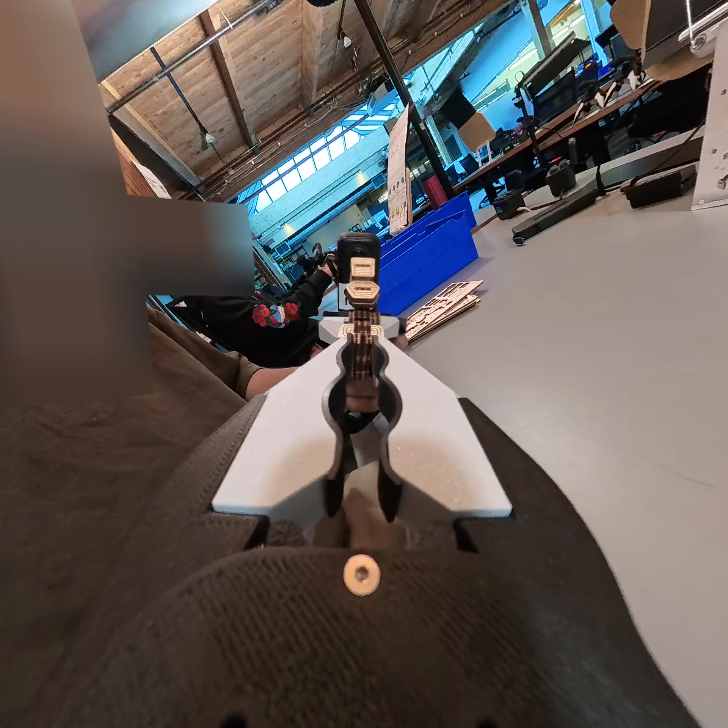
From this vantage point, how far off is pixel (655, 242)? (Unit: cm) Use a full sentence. From the viewpoint of this photo, pixel (655, 242) is 33.0 cm away.
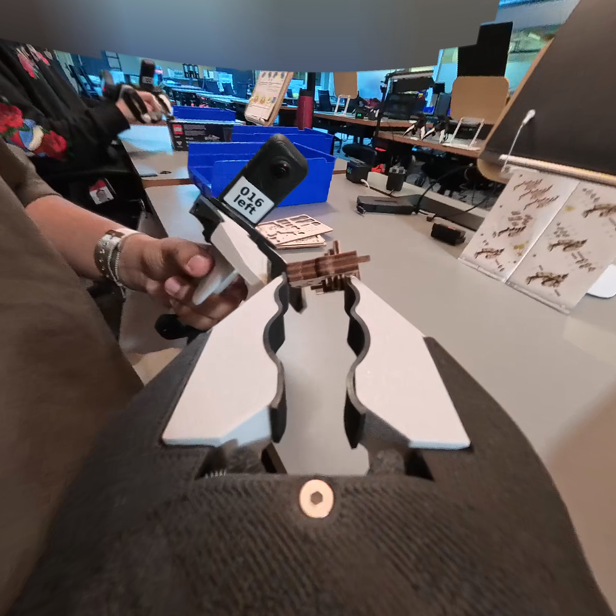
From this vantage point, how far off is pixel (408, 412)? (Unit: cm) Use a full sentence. From the viewpoint of this photo, pixel (408, 412) is 6.8 cm away.
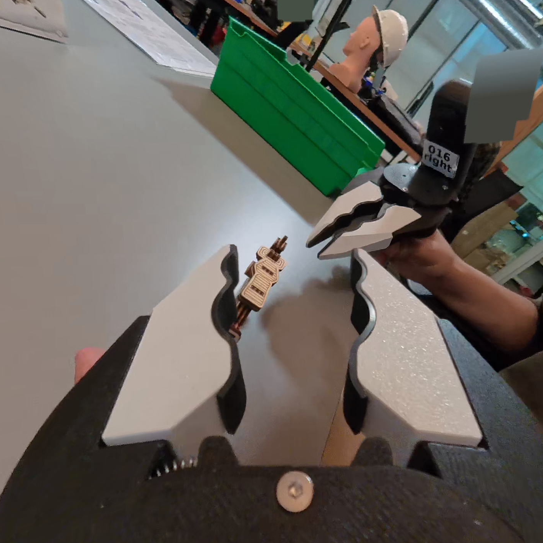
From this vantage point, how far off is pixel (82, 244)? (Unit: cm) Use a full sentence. From the viewpoint of this photo, pixel (82, 244) is 19.3 cm away.
